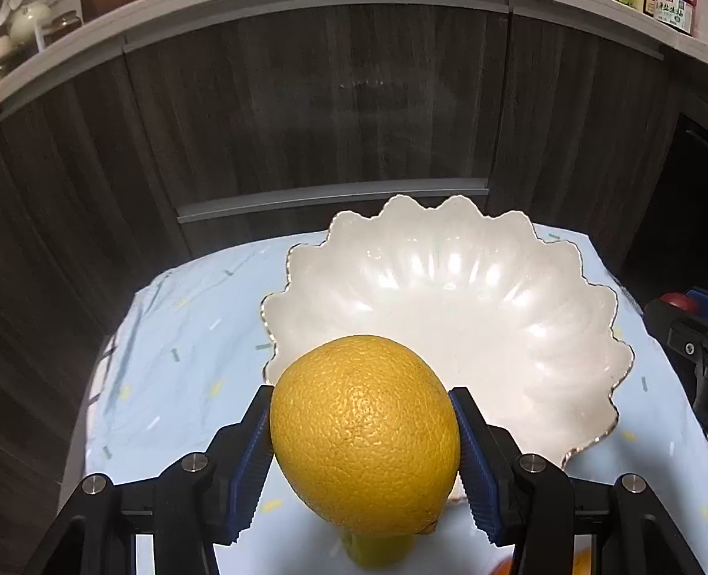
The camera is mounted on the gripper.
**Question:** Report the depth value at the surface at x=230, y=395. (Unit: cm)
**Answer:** around 28.0 cm

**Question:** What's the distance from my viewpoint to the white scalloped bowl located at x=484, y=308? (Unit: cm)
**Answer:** around 32.6 cm

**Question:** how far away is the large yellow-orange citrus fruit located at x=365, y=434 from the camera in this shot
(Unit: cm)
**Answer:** around 7.7 cm

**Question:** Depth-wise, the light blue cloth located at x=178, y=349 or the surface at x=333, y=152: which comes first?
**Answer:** the light blue cloth located at x=178, y=349

